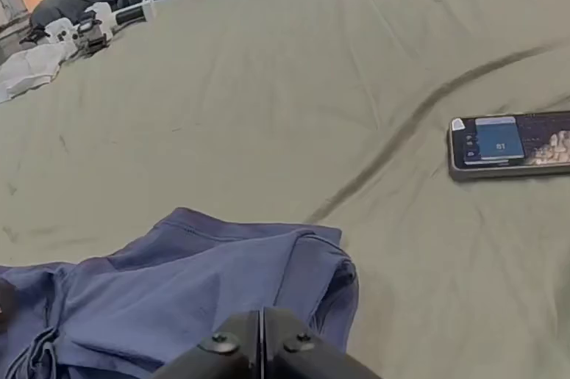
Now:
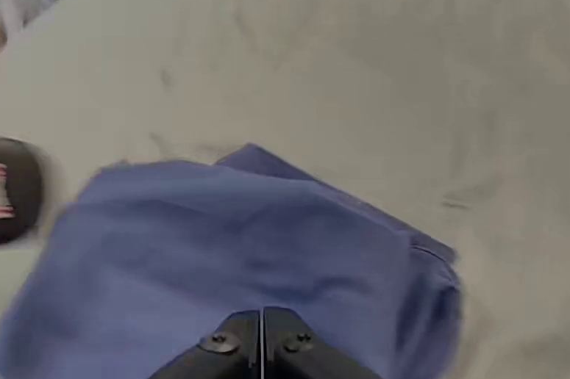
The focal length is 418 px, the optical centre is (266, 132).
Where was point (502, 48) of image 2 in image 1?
[222, 132]
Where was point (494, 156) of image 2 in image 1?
[200, 202]
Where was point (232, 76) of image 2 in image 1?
[55, 180]
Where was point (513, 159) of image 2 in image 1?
[211, 201]
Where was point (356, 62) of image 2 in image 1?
[131, 158]
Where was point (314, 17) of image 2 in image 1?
[111, 130]
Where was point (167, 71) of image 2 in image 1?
[13, 182]
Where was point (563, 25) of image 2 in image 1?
[269, 106]
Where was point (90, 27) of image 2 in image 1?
out of view
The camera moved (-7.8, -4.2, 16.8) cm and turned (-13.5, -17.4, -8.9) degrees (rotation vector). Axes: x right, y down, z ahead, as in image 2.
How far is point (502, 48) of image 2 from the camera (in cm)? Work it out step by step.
In image 1: (222, 132)
Lens distortion: too large to triangulate
Depth ≈ 28.1 cm
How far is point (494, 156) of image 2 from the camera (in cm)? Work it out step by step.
In image 1: (200, 202)
Lens distortion: too large to triangulate
Depth ≈ 22.1 cm
